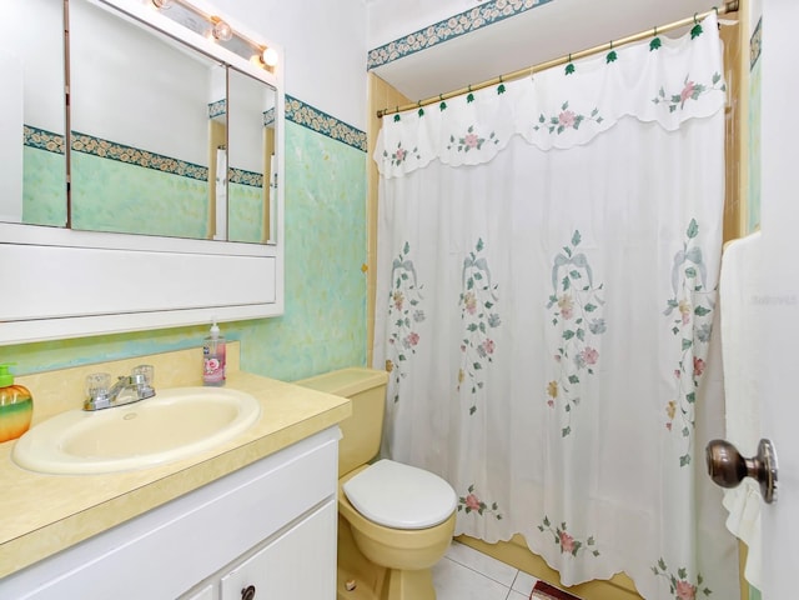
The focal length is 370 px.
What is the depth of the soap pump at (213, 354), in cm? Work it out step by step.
Opposite edges: (214, 322), (214, 386)
True span ≈ 20.3 cm
Apparent span = 386 - 322 = 64 px
Depth = focal length * true span / apparent span = 370 * 20.3 / 64 = 117.4 cm
